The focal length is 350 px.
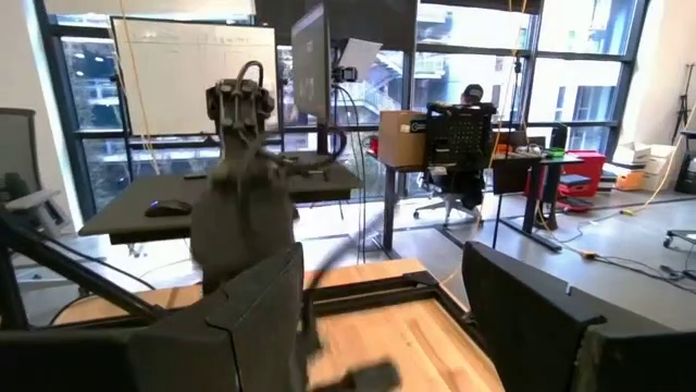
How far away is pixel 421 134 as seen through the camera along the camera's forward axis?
7.836 ft

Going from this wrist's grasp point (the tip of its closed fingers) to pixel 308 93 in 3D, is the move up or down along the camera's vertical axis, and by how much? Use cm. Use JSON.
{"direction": "up", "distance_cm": 36.3}

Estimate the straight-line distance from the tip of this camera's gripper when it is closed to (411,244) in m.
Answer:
3.047

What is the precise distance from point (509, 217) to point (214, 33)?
3.251 metres

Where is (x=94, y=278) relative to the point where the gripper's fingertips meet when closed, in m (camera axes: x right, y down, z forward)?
(-0.421, 0.111, 0.439)

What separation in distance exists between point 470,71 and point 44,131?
3.919 meters

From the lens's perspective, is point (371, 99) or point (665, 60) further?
point (665, 60)

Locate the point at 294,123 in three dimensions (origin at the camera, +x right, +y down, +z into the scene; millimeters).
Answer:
(-571, -679, 3327)

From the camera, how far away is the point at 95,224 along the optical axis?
93.7 centimetres

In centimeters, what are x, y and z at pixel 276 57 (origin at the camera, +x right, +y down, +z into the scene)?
(-66.6, -118.2, 300.2)

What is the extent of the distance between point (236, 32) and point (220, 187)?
3.046 metres

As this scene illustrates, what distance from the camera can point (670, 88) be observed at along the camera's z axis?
4.568 metres

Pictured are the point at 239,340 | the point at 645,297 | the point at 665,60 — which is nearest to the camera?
the point at 239,340

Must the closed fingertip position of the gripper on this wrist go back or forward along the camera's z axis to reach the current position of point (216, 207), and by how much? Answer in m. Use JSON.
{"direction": "forward", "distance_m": 0.117}

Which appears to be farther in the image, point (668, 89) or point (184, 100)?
point (668, 89)

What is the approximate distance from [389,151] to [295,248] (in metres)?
2.437

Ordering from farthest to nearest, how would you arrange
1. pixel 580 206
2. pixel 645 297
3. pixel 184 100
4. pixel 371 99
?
pixel 580 206 > pixel 371 99 > pixel 184 100 > pixel 645 297

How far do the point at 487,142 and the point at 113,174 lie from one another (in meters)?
3.181

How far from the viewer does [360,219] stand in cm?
346.7

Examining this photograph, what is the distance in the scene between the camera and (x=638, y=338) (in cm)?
5.0

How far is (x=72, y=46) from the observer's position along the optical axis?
282.8cm

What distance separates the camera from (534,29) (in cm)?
407.6

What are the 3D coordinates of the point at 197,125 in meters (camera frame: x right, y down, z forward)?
(-1.292, -0.573, 2.882)

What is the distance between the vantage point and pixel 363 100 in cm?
355.5

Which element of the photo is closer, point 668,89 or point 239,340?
point 239,340

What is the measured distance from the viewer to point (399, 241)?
10.281 ft

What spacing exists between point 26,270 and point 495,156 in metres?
3.210
